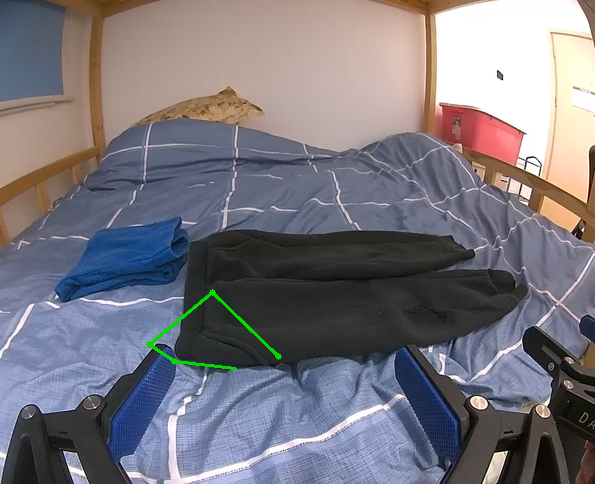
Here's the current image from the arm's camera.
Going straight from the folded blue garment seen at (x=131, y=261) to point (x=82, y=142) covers 1267 millimeters.
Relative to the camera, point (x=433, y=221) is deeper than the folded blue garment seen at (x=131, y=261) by 277 millimeters.
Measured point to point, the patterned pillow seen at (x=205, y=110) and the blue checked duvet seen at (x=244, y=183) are 434 millimeters apart.
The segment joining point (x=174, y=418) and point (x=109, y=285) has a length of 279 millimeters.
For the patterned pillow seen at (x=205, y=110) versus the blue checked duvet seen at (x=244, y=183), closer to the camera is the blue checked duvet.
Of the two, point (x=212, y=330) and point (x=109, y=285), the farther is point (x=109, y=285).
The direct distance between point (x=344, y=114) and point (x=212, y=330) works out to 1347 millimeters.
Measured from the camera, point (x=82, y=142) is 1028 millimeters away.
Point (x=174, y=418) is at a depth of 183 millimeters.
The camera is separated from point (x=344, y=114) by 1310 millimeters.
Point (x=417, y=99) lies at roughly 1311 millimeters from the camera.
